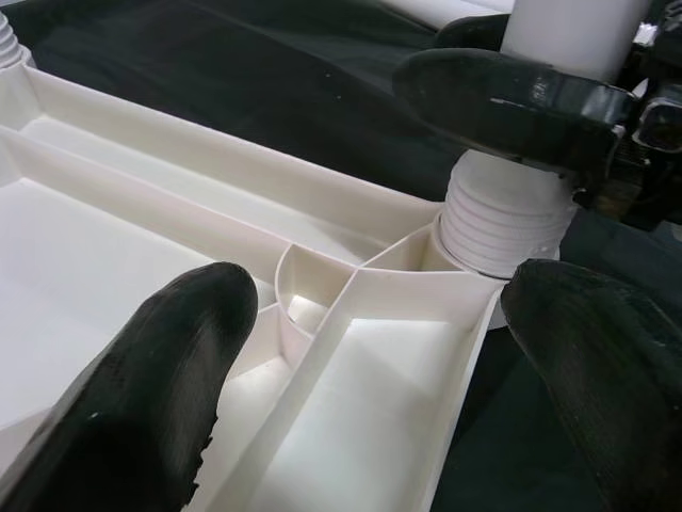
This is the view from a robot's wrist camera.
What's the depth of pixel (342, 196) in this frame? Roughly is fine.
Answer: Roughly 247 mm from the viewpoint.
What's the distance to pixel (241, 174) from the camera position? Roughly is fine.
Answer: Close to 275 mm.
Pixel (584, 144) vs pixel (337, 435), which is nearer the lens?
Answer: Pixel (584, 144), I think.
At what distance from the camera does pixel (452, 131) appear? Roughly is fine.
Answer: Approximately 117 mm.
What distance separates pixel (599, 190) from the camera? Roughly is fine.
Answer: Somewhere near 116 mm.
What's the spatial distance between pixel (241, 174) and pixel (584, 144)? Roughly is fine.
Answer: 214 mm
